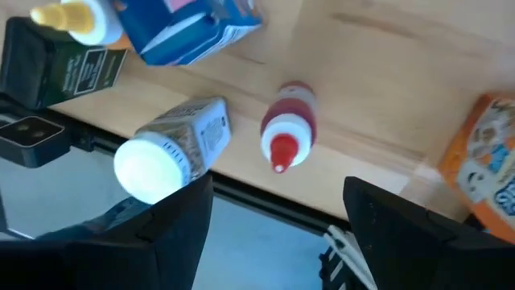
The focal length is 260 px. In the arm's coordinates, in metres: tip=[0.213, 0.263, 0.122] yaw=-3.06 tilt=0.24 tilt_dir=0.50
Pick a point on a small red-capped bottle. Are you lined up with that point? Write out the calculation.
Small red-capped bottle: at (288, 124)
Spot straight below the gripper: (287, 159)
Offset right in the picture ~ -0.002 m
Offset up in the picture ~ 0.012 m
Picture right, in the arm's axes = (cos(yaw), sin(yaw)) = (cos(-3.06), sin(-3.06)) = (-0.997, -0.082)
Picture up, in the arm's axes = (-sin(yaw), cos(yaw)) = (0.082, -0.997)
Move = offset right * picture right + offset up * picture up = -0.002 * (-0.997, -0.082) + 0.012 * (0.082, -0.997) = (0.003, -0.012) m
Target = tip + move = (0.213, 0.263) + (0.003, -0.012) = (0.216, 0.251) m
Length of the move = sqrt(0.003**2 + (-0.012)**2) = 0.012 m
Lined up (within 0.02 m)? 0.012 < 0.02, so yes
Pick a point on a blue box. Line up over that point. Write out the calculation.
Blue box: at (175, 35)
Spot straight below the gripper: (287, 159)
Offset right in the picture ~ -0.046 m
Offset up in the picture ~ 0.057 m
Picture right, in the arm's axes = (cos(yaw), sin(yaw)) = (cos(-3.06), sin(-3.06)) = (-0.997, -0.082)
Picture up, in the arm's axes = (-sin(yaw), cos(yaw)) = (0.082, -0.997)
Move = offset right * picture right + offset up * picture up = -0.046 * (-0.997, -0.082) + 0.057 * (0.082, -0.997) = (0.051, -0.053) m
Target = tip + move = (0.213, 0.263) + (0.051, -0.053) = (0.264, 0.210) m
Length of the move = sqrt(0.051**2 + (-0.053)**2) = 0.074 m
Already lined up (within 0.02 m)? 0.074 >= 0.02, so no
